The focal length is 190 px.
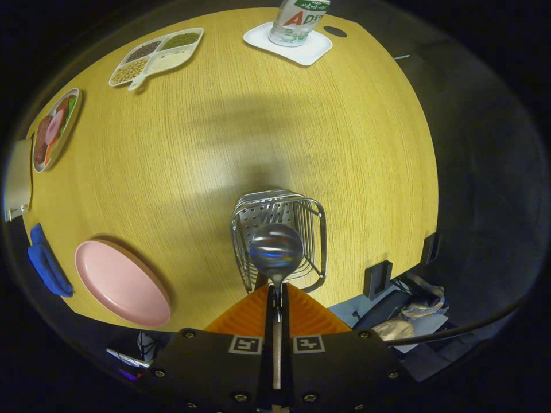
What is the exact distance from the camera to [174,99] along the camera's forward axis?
18.8 centimetres

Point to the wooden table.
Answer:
[230,143]

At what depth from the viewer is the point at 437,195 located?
1.031ft

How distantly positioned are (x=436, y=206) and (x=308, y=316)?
17.62 inches

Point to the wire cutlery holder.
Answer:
(311, 226)

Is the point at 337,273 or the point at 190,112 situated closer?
the point at 190,112

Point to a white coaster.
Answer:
[311, 51]

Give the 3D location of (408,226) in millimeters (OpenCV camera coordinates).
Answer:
(272, 45, 305)

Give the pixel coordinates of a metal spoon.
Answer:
(276, 251)

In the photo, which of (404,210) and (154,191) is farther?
(404,210)

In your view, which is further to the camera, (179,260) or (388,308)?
(388,308)

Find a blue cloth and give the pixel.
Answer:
(46, 265)

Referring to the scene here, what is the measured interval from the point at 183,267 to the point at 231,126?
0.24 metres

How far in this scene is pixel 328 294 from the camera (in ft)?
0.97

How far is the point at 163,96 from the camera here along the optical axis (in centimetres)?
18.3

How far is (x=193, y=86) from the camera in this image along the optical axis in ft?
0.62

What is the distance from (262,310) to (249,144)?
210 mm

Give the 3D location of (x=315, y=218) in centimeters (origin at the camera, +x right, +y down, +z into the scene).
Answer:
(5.5, 2.0, 25.2)

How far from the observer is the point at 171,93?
185 millimetres

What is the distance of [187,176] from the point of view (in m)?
0.22

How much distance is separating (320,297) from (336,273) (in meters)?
0.06

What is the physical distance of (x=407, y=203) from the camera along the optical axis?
0.962 ft

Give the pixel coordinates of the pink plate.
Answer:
(120,281)
